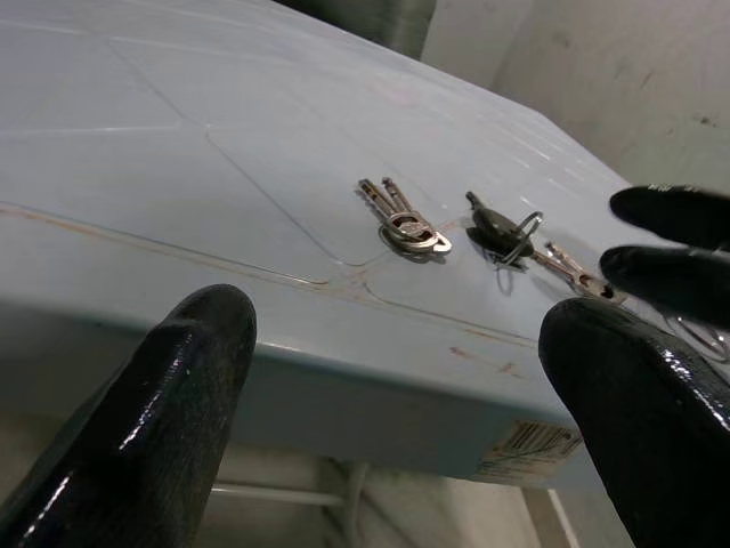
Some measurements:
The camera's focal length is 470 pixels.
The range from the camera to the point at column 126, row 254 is 0.13 m.
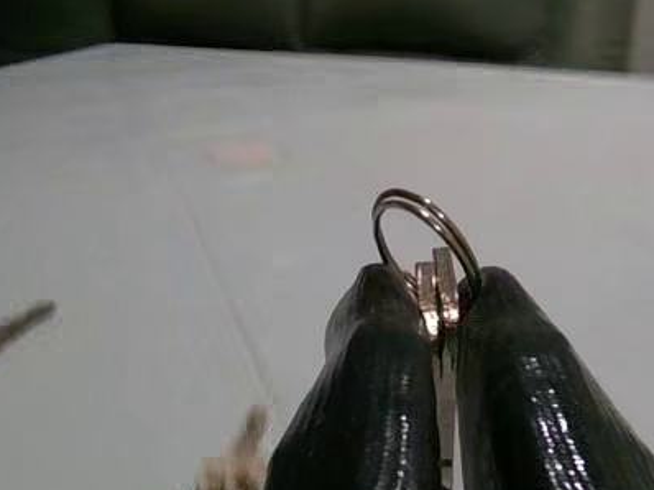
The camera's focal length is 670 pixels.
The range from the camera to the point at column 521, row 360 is 0.07 m.
